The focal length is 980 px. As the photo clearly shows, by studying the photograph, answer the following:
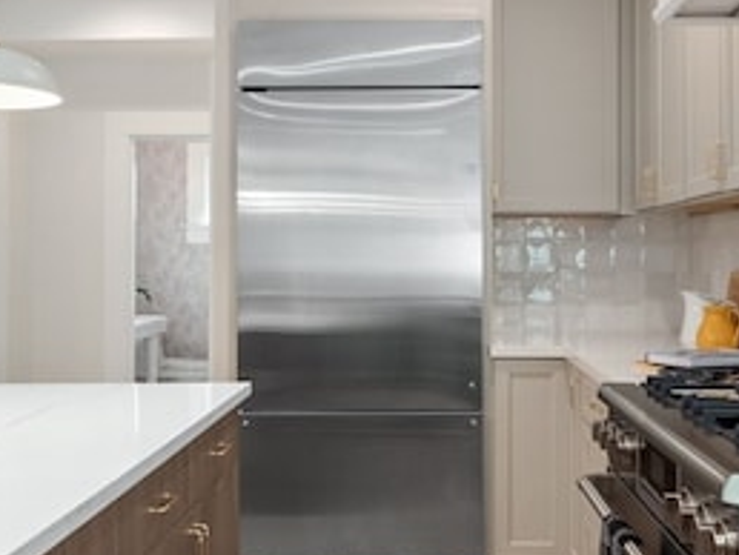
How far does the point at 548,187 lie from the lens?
387 centimetres

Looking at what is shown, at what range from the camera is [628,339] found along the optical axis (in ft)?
13.2

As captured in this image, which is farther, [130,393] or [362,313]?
[362,313]

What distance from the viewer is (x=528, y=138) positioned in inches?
152

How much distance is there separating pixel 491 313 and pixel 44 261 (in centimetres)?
334

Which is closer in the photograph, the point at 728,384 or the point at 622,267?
the point at 728,384

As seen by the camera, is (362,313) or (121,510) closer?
(121,510)

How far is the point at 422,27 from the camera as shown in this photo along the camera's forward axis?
3.60 meters

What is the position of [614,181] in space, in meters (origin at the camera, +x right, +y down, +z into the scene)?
(0.97, -0.38, 3.85)

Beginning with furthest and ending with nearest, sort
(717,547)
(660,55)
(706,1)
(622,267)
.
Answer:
(622,267) > (660,55) > (706,1) > (717,547)

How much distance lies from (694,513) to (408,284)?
218 centimetres

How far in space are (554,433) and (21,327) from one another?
3.63 metres

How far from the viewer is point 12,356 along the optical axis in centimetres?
583

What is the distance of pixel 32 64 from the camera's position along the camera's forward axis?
201 cm

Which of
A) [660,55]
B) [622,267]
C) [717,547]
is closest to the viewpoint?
[717,547]

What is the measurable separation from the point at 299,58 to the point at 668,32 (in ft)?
4.32

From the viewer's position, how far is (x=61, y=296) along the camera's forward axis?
5962 mm

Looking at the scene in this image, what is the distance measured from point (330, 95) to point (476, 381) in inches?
46.5

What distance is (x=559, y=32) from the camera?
389 cm

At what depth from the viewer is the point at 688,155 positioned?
3083 millimetres

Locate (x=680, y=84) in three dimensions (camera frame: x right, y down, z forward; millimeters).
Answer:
(1023, -634, 3194)

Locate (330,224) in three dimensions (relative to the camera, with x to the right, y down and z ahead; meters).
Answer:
(-0.14, -0.19, 3.58)

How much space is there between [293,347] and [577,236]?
51.9 inches
